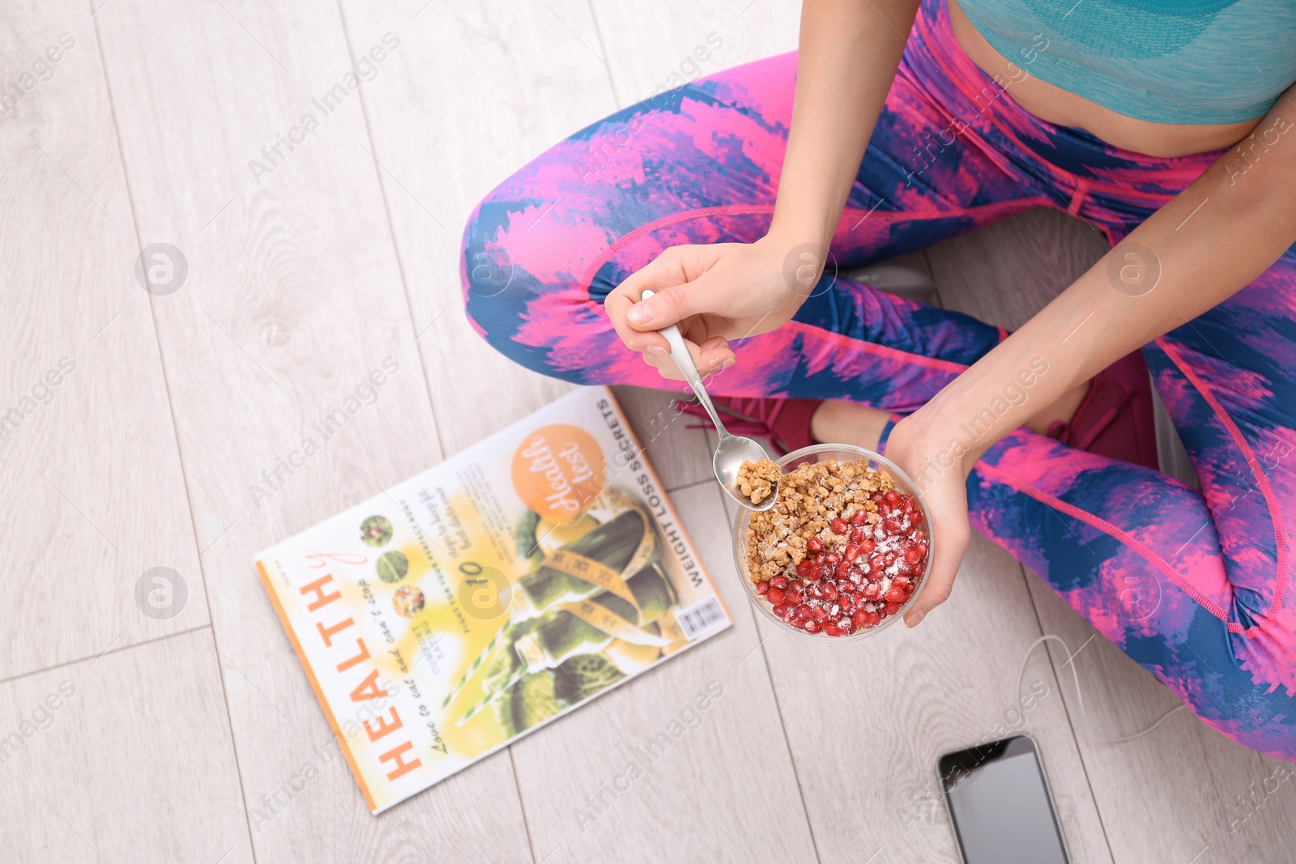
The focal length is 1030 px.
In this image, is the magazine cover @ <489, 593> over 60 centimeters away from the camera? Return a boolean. True
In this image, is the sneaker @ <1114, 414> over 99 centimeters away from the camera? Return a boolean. False
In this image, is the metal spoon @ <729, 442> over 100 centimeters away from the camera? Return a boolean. False
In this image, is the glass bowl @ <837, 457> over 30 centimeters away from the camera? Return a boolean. True
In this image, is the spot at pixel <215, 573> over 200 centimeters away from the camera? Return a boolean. False
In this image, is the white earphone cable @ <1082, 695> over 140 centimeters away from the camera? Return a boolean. False
